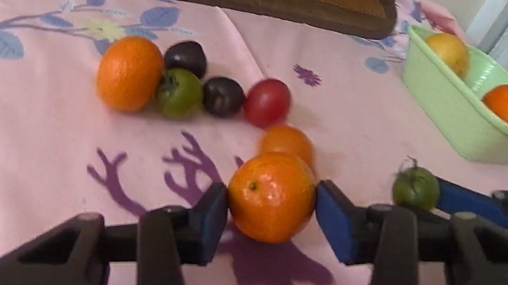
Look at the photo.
Someone directly behind the camera, looking where it looks, wants to face the light green tray at 479,136. Should they turn left or right? Answer: right
In a nearest-first ordering of the yellow fruit at 450,50 and the tomato at 266,106 by distance from the camera, would placing the tomato at 266,106 second be correct or wrong? Answer: wrong
If one person said the yellow fruit at 450,50 is left of the orange at 272,187 and another said the orange at 272,187 is left of the yellow fruit at 450,50, which claim would be right, the first claim or the second claim? Answer: the second claim
Which way would a fan aimed from the orange at 272,187 at the yellow fruit at 450,50 push the air, left or right as seen by the camera? Answer: right
Splitting the photo down the middle, which half would be safe to throw away if the part of the light green tray at 479,136 is needed, left or right? Answer: left
With one ping from a sonar on the camera, would it pick up the echo off the yellow fruit at 450,50 after the one off the tomato at 266,106? Answer: yes
